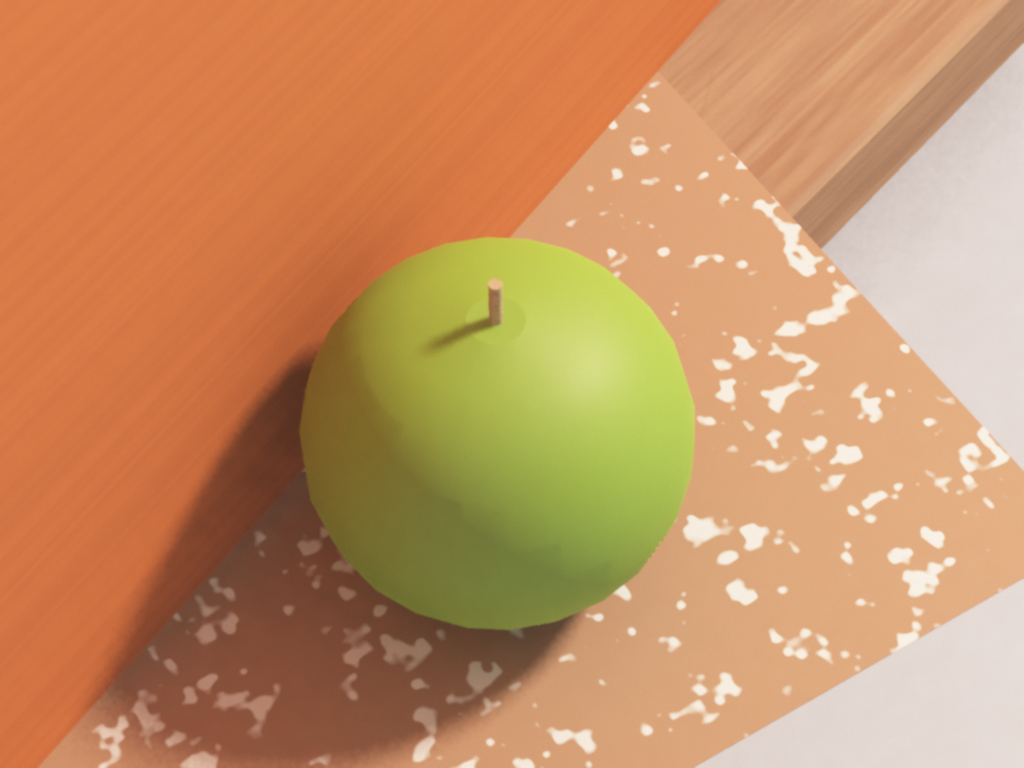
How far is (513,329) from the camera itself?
0.40 meters

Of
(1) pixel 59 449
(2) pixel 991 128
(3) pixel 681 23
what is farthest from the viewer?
(2) pixel 991 128

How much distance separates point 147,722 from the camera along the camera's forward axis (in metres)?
0.43

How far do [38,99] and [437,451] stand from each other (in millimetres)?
102

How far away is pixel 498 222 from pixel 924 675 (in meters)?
0.98

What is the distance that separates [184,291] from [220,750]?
94 millimetres

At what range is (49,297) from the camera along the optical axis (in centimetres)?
35.2

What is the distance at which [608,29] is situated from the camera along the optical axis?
1.626ft

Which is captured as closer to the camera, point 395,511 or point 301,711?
point 395,511

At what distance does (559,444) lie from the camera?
15.44 inches

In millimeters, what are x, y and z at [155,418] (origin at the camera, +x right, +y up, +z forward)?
(-64, -6, 400)

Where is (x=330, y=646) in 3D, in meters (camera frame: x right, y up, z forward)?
(-0.036, -0.052, 0.439)

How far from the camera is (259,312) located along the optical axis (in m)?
0.41

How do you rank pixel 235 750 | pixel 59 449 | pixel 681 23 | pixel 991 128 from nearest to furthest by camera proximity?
pixel 59 449
pixel 235 750
pixel 681 23
pixel 991 128

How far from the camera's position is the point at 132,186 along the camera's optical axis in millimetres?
358

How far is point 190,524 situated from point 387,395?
0.06 metres

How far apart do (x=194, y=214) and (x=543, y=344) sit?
2.60 inches

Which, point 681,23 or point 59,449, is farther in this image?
point 681,23

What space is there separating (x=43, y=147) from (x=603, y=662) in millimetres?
163

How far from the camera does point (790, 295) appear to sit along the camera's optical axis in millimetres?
492

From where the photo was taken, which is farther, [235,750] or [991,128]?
[991,128]

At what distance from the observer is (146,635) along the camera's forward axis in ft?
1.44

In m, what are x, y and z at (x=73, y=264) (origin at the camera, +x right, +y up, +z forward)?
(-0.069, 0.019, 0.353)
